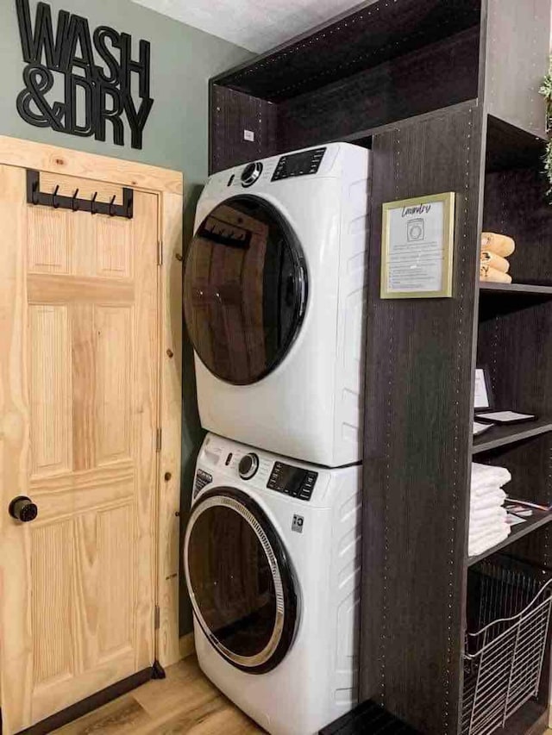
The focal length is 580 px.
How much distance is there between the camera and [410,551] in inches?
66.9

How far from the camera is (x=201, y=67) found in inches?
88.4

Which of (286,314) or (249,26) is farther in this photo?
(249,26)

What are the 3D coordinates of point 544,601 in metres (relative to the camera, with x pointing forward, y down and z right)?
(1.99, 0.80, 0.92)

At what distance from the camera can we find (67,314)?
6.44ft

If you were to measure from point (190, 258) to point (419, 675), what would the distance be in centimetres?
150

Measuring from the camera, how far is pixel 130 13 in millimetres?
2023

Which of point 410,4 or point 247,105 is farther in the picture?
point 247,105

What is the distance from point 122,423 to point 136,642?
87 cm

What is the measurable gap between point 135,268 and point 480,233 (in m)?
1.21

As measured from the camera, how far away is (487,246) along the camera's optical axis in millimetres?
1788

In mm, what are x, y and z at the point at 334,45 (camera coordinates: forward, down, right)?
(2008, -1107, 200)

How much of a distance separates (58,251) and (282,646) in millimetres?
1444

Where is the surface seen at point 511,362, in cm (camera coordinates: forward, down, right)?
(212, -2, 85)

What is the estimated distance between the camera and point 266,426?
186cm

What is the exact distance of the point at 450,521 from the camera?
1.58m

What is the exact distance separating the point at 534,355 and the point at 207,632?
1519mm

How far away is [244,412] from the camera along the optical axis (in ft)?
6.35

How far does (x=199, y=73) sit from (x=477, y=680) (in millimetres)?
2307

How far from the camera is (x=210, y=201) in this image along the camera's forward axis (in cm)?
203

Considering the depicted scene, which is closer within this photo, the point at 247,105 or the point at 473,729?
the point at 473,729
